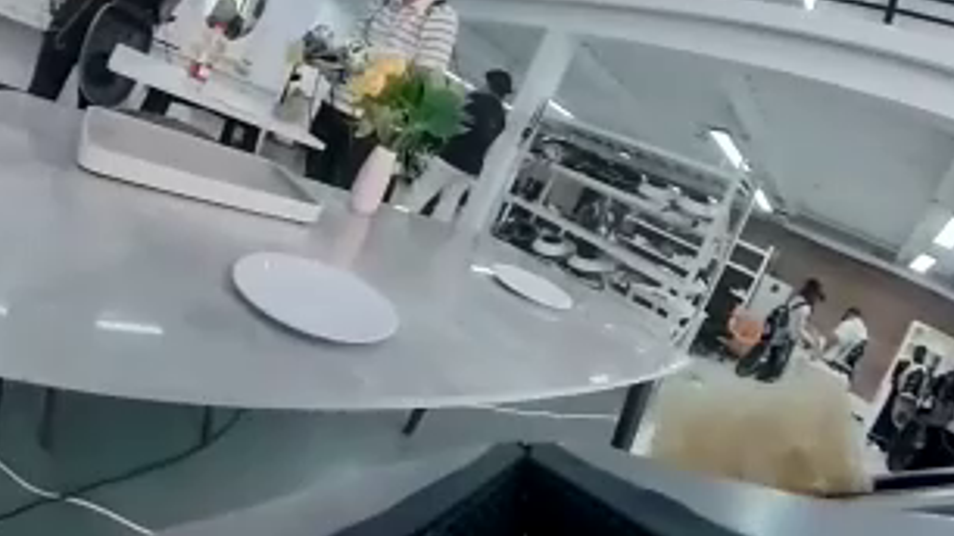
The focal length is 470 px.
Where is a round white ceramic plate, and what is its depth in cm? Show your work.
Location: (310, 297)
Edges: (233, 271), (396, 325)
Apparent span = √((396 − 233)² + (325 − 271)²) = 172 px
Actual span ≈ 14.7 cm
Distance = focal length × actual span / apparent span = 470 × 14.7 / 172 = 40.2 cm
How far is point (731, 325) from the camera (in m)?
4.76
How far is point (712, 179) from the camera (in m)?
3.22
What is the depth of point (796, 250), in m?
4.84
